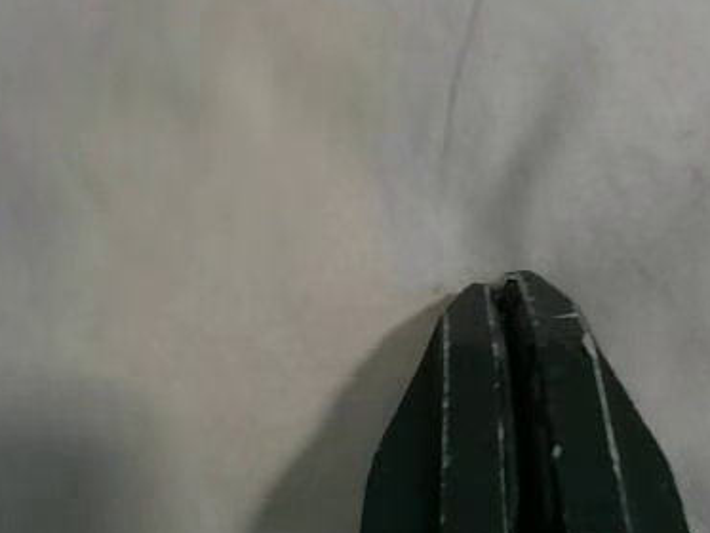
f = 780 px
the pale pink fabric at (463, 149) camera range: 11.9 cm.
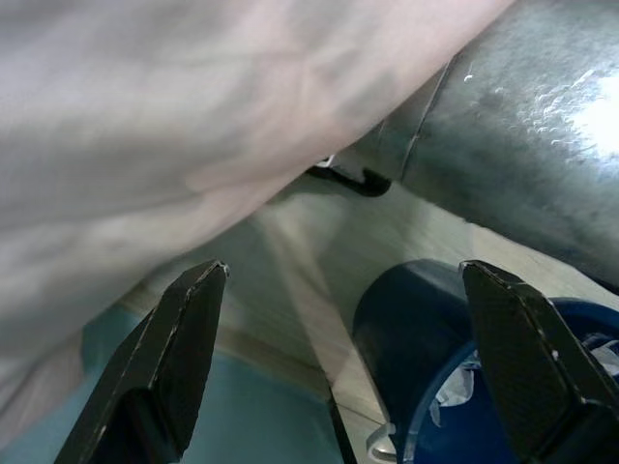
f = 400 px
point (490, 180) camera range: 13.7 cm.
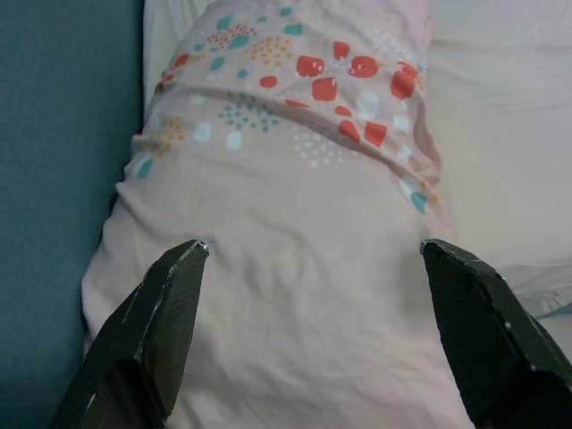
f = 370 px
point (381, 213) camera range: 33.0 cm.
